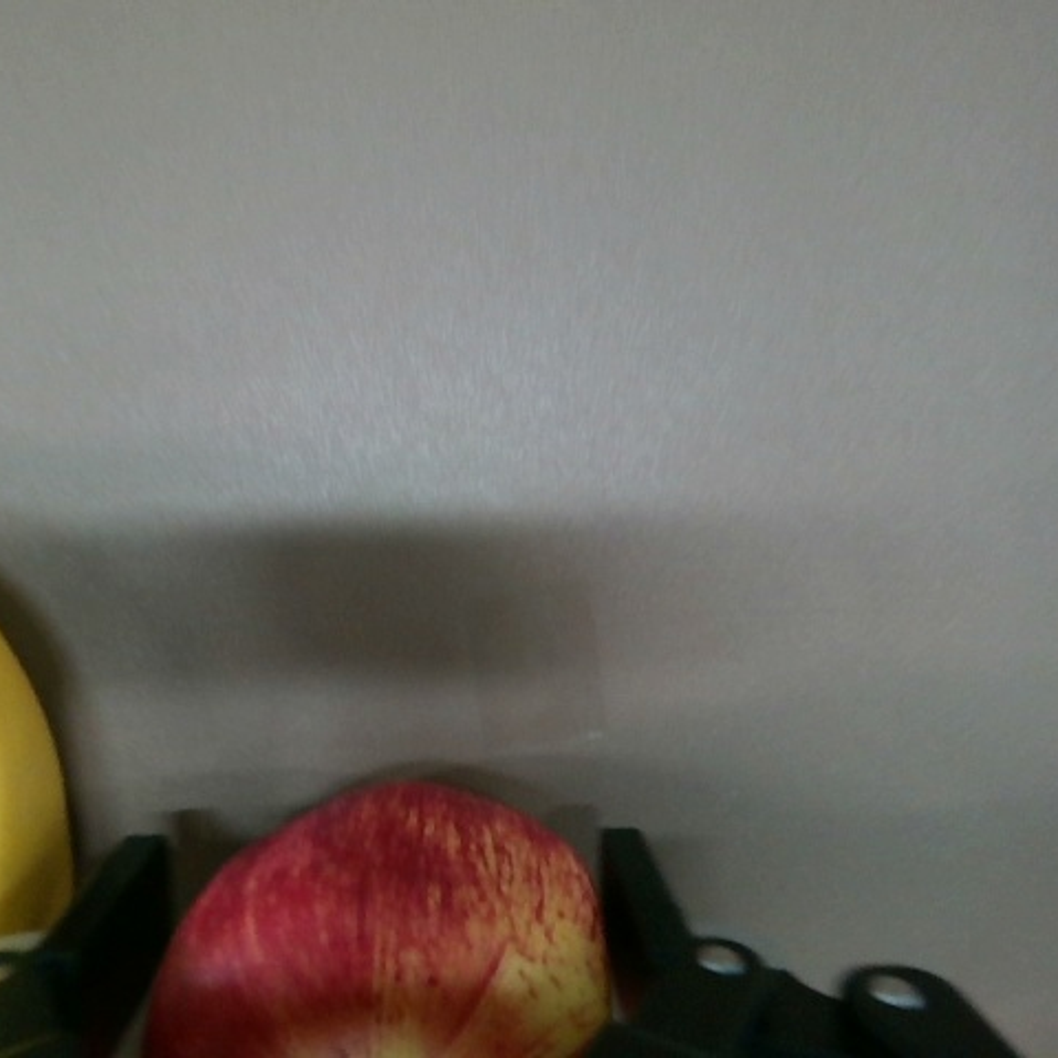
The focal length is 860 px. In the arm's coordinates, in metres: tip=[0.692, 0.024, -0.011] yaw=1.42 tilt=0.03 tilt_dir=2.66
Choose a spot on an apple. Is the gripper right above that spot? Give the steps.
Apple: at (413, 920)
Where the gripper would land: (387, 861)
Error right in the image ≈ 0.006 m
Error up in the image ≈ 0.012 m (as if seen from straight overhead; perspective puts the point's pixel below the landing spot)
Image right, in the arm's axes = (cos(yaw), sin(yaw)) = (cos(1.42), sin(1.42)) = (0.150, 0.989)
Image up, in the arm's axes = (-sin(yaw), cos(yaw)) = (-0.989, 0.150)
Move = error right × image right + error up × image up = 0.006 × (0.150, 0.989) + 0.012 × (-0.989, 0.150) = (-0.011, 0.008) m
New position = tip + move = (0.692, 0.024) + (-0.011, 0.008) = (0.681, 0.032) m
Distance to move = √((-0.011)² + 0.008²) = 0.014 m
Lined up (within 0.02 m)? 0.014 < 0.02, so yes
